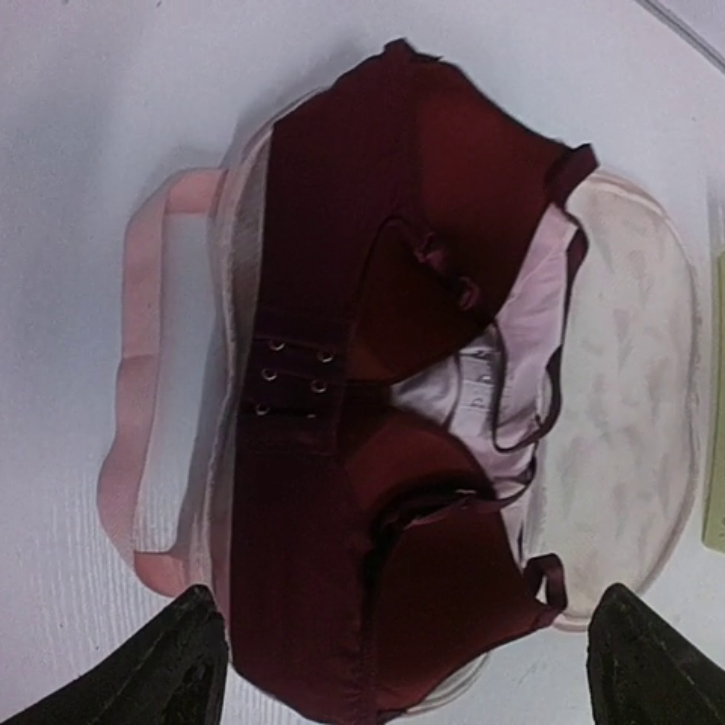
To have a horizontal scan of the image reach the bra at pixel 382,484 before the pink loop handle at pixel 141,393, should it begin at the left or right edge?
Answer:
Right.
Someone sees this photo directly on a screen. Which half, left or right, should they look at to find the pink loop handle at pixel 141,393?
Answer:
Left.
